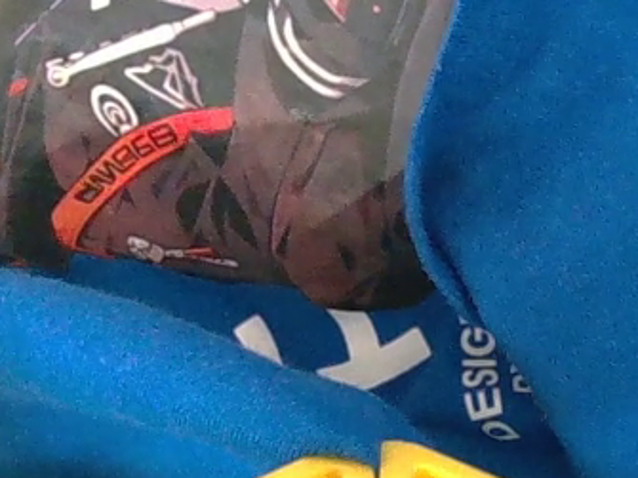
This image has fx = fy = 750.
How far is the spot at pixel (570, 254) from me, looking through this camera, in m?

Maybe 0.12 meters.

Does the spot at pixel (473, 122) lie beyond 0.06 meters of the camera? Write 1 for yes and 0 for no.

1

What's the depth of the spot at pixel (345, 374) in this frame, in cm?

Maybe 16 centimeters.

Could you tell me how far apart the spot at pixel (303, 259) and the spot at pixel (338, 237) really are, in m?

Estimated: 0.01 meters.

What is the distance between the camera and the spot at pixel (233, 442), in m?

The camera is 0.11 meters from the spot at pixel (233, 442).

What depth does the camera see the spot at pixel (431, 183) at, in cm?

It's roughly 12 centimeters from the lens.

